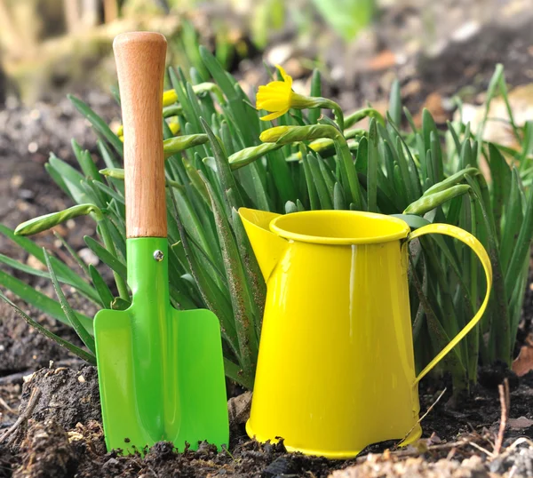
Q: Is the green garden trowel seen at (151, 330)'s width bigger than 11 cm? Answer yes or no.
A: No
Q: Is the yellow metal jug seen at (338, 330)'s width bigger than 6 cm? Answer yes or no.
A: Yes
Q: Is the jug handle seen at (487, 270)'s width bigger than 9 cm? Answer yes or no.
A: No
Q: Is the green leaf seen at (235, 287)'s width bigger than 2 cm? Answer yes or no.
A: No
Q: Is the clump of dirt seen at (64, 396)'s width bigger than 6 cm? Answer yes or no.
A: No
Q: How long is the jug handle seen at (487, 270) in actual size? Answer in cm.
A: 7.6 cm
